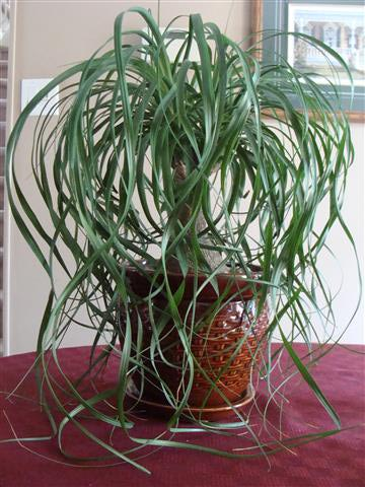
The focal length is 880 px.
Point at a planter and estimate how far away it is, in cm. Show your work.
Position in the image: (207, 344)
Edges: (199, 276), (205, 416)
Apparent span = √((205 − 199)² + (416 − 276)²) = 140 px
Physical span ≈ 18.7 cm
Distance from the camera = focal length × physical span ÷ apparent span = 880 × 18.7 ÷ 140 = 117.5 cm
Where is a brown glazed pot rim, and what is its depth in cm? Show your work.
Position in the image: (207, 293)
Edges: (127, 276), (259, 288)
Apparent span = √((259 − 127)² + (288 − 276)²) = 133 px
Physical span ≈ 17.3 cm
Distance from the camera = focal length × physical span ÷ apparent span = 880 × 17.3 ÷ 133 = 114.5 cm
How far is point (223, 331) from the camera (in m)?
1.163
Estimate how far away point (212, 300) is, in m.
1.148
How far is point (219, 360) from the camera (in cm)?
117.1
